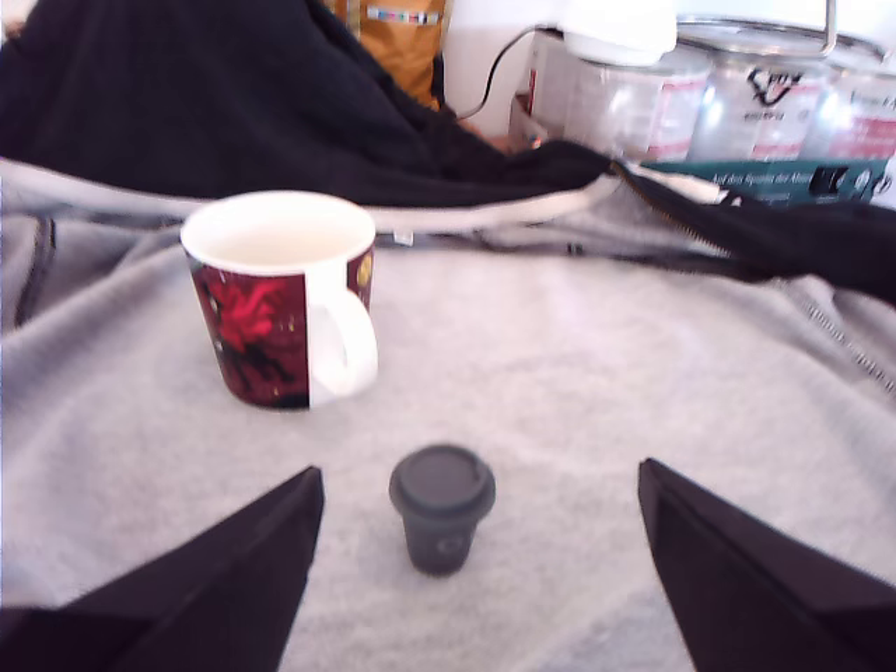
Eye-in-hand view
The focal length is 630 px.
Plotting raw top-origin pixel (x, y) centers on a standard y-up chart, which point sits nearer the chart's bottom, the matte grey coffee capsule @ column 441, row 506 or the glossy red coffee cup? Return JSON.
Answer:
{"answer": "the glossy red coffee cup"}
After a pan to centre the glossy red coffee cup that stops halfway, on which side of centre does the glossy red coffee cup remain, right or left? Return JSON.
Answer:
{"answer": "left"}
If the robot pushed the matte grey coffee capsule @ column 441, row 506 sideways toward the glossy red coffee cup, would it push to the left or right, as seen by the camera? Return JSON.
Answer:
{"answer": "left"}
